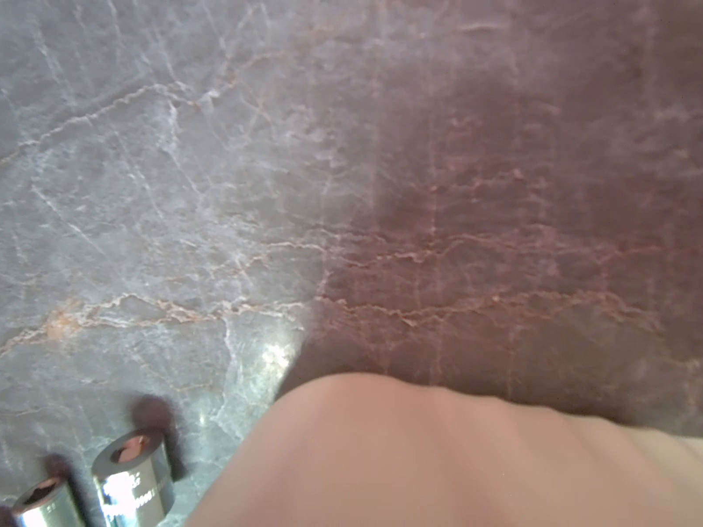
Check which of the spot at column 684, row 77 and the spot at column 63, row 72 is farther from the camera.
Answer:
the spot at column 63, row 72
In this photo, does the spot at column 225, row 235 lie less than 8.9 in from the point the shot was taken from? Return a boolean.
Answer:
true
How far away does the spot at column 694, row 48 sit from the point where this was shot?
Answer:
2.6 in
What is the depth value of the spot at column 283, row 70?
Answer:
3.2 in
